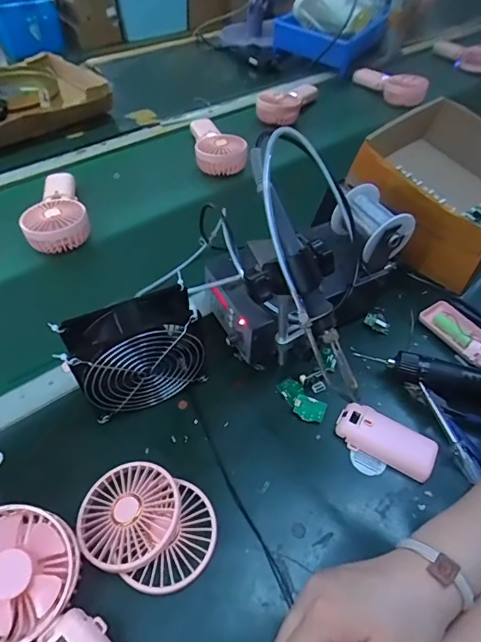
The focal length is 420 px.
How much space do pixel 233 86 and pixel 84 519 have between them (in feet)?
3.559

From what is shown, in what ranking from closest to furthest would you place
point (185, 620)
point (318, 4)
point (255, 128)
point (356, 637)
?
point (356, 637), point (185, 620), point (255, 128), point (318, 4)

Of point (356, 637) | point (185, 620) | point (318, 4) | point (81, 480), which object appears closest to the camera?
point (356, 637)

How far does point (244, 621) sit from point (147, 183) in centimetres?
63.2

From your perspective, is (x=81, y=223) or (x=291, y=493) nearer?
(x=291, y=493)

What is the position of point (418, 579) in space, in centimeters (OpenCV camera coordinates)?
(11.9, 17.4, 28.5)

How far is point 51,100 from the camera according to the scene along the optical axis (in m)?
0.831

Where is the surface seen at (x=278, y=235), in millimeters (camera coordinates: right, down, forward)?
(28, -64, 317)

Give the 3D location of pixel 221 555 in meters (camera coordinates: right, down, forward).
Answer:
(-0.016, 0.196, 0.355)

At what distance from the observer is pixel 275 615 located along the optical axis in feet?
1.089

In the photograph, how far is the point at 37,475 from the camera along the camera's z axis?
398mm

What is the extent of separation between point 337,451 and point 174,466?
160 millimetres

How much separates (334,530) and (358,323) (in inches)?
9.60

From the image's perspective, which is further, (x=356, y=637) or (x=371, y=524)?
(x=371, y=524)

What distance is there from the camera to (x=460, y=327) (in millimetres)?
505

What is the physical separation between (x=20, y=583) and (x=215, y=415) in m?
0.210

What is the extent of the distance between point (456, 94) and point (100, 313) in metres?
1.307

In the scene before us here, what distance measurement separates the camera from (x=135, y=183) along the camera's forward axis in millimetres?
724

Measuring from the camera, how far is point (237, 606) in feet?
1.099

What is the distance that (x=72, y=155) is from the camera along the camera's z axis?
0.754 metres

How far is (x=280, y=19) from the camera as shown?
106.2 centimetres

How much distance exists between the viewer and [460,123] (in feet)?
2.020

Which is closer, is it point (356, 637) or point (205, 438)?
point (356, 637)
